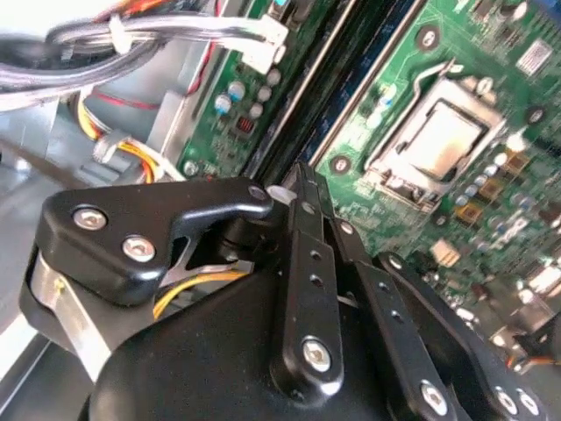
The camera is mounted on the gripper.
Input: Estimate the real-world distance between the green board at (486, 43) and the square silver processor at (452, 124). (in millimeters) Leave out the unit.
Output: 40
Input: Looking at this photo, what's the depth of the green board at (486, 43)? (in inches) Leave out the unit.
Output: 6.6
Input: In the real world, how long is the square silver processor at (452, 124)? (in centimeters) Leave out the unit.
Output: 6.5
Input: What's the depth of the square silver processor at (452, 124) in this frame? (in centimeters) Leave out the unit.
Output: 18.1
